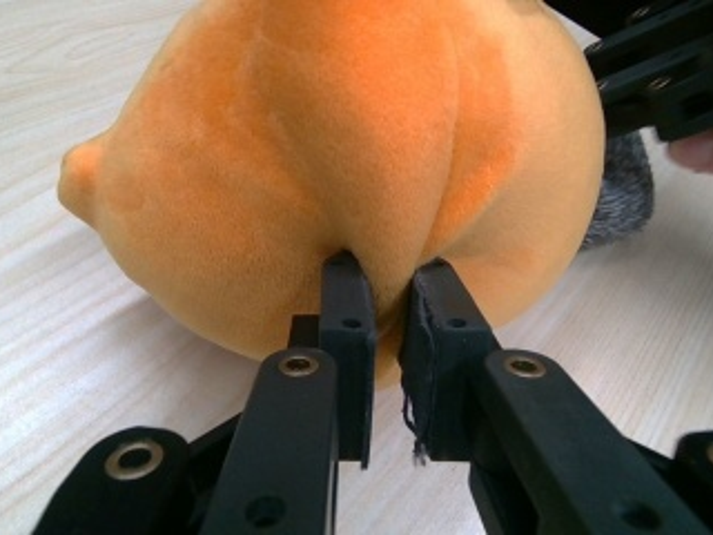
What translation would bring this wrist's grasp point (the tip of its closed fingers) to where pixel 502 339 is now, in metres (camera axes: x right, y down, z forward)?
(0.051, 0.021, 0.078)

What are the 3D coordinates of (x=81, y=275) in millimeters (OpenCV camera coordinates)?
(-96, 3, 165)

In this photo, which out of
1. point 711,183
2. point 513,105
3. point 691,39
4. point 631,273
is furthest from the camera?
point 711,183

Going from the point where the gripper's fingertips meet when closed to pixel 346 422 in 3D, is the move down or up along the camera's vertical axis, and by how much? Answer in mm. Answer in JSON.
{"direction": "down", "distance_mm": 19}

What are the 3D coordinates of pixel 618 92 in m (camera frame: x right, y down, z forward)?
(0.087, -0.058, 0.163)

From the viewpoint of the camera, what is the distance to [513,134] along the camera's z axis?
3.58 inches

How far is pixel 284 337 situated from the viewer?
0.109m

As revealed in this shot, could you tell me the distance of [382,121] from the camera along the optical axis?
8.0cm

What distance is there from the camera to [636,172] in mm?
195

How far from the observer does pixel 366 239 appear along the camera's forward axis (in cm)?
9.0

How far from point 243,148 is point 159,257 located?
0.103 feet

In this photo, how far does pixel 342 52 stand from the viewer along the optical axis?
7.9 cm

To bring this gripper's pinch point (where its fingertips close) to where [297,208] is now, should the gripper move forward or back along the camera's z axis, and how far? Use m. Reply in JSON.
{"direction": "back", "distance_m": 0.022}

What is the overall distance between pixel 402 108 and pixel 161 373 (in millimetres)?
118

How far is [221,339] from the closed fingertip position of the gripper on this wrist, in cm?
4.0

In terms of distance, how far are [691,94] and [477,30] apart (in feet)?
0.330

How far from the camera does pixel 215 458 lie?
6.6cm

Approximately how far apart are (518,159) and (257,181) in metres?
0.049

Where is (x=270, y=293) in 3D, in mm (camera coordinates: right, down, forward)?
(-18, 5, 100)

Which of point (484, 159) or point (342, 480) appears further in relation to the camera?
point (342, 480)

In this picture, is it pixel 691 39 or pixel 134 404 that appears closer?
pixel 134 404

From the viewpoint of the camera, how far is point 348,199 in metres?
0.087

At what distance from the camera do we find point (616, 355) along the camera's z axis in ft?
0.660

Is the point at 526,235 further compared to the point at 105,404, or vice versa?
the point at 105,404

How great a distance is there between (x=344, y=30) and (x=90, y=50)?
20.8 cm

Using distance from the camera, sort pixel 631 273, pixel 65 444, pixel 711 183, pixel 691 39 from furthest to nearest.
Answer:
pixel 711 183 → pixel 631 273 → pixel 691 39 → pixel 65 444

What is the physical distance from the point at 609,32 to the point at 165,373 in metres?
0.227
